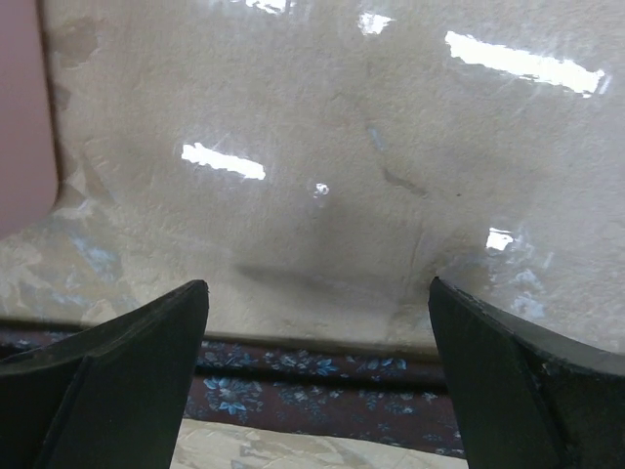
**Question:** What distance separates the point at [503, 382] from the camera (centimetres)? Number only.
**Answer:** 8.9

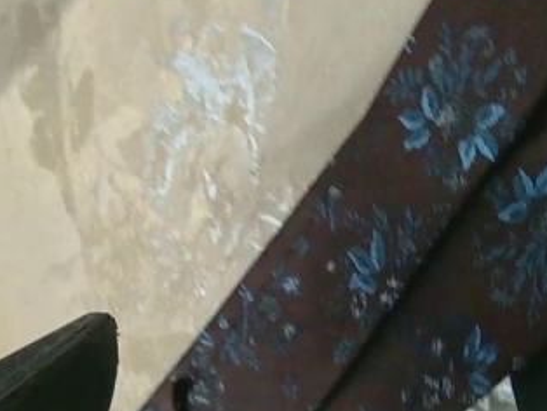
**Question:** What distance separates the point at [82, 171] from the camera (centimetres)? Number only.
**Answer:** 24.0

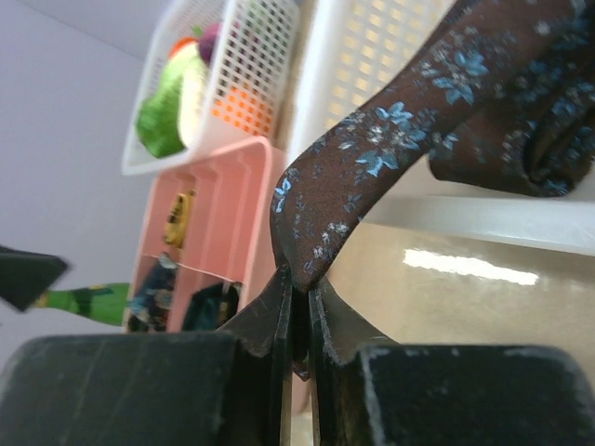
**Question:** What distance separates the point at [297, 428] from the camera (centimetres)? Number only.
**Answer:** 31.4

